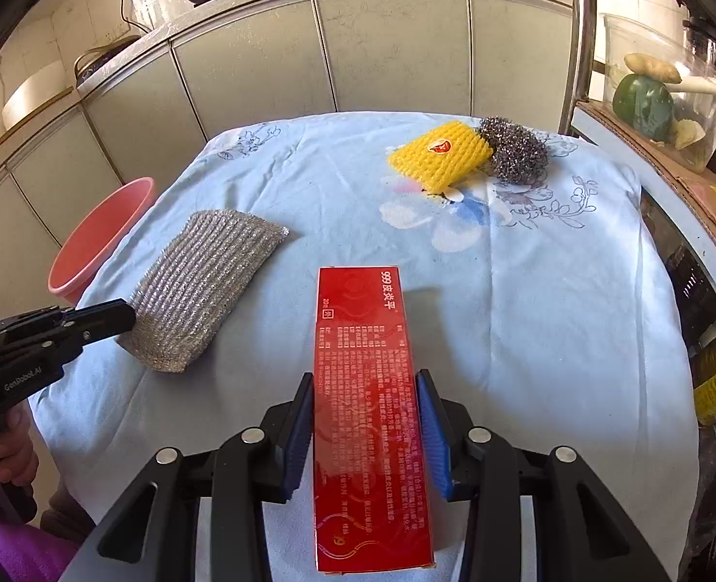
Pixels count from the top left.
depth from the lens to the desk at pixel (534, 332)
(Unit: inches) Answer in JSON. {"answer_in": 5.4}
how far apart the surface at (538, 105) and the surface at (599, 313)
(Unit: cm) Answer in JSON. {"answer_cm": 92.8}
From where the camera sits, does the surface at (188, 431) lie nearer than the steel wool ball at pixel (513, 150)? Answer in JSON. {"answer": true}
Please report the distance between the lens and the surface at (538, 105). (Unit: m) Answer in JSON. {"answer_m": 0.687}
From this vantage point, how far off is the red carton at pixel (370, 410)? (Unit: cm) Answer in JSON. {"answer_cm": 10.3}
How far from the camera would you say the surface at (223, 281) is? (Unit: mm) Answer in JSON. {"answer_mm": 179}
